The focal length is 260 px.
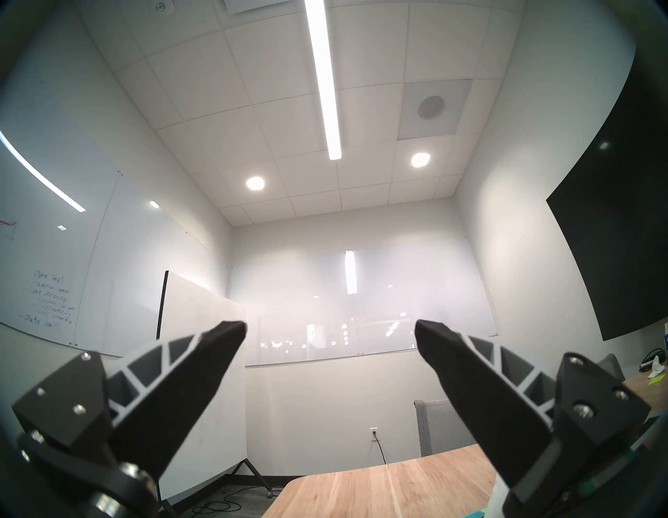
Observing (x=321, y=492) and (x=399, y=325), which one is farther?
(x=399, y=325)

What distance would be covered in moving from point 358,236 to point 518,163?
1.86 metres

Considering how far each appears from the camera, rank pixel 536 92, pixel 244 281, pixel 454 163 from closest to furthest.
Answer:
1. pixel 536 92
2. pixel 454 163
3. pixel 244 281

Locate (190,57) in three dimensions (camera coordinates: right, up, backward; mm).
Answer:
(-1002, 1409, -1512)

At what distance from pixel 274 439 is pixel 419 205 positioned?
3217 mm

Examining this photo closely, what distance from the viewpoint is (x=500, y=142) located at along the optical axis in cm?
209.2

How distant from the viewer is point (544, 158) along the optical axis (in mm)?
1584

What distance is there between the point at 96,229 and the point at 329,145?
1885 mm

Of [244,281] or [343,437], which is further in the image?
[244,281]

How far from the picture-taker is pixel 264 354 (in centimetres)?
274.3

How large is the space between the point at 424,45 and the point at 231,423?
11.235ft

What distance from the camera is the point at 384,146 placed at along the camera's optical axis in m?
2.47

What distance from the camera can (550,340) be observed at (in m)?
1.73

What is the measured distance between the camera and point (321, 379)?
2.58m

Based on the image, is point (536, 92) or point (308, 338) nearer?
point (536, 92)

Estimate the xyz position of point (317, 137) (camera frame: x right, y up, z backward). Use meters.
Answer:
(-0.141, 1.112, -2.308)

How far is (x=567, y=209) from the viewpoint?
1335mm

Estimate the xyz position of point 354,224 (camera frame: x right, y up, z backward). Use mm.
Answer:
(288, 423, -3310)

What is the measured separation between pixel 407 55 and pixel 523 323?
2430 millimetres

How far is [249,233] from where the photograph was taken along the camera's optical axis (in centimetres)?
342.0

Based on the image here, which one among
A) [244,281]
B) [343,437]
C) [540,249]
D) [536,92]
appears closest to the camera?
[536,92]

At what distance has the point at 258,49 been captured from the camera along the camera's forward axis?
155.1cm

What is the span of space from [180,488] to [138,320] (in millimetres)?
1167
